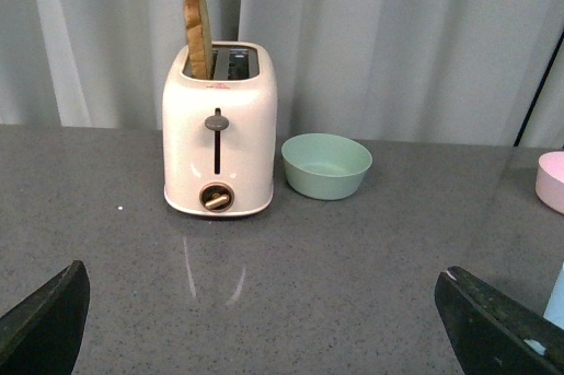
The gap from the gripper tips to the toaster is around 34.4 cm.
